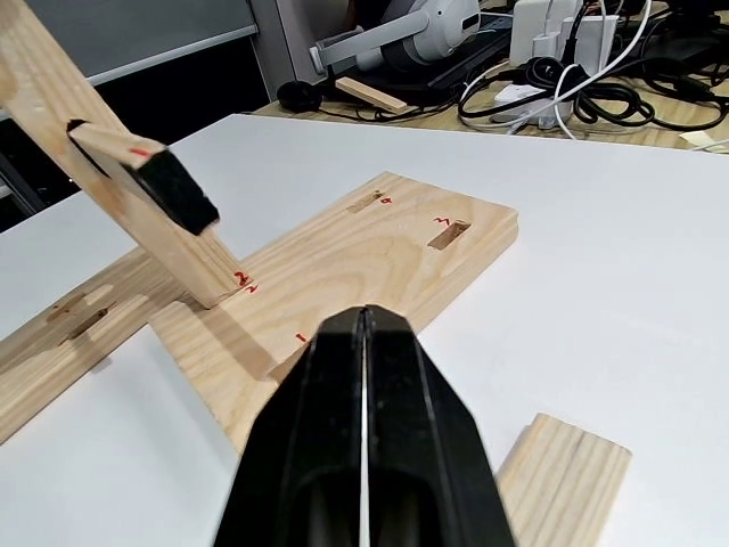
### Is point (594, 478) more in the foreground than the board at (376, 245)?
yes

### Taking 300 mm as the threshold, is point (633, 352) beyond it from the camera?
no

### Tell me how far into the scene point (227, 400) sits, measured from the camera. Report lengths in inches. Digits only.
6.8

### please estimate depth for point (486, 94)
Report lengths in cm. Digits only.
48.2

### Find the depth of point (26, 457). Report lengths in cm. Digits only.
20.1

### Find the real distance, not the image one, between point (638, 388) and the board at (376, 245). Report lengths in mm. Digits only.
165

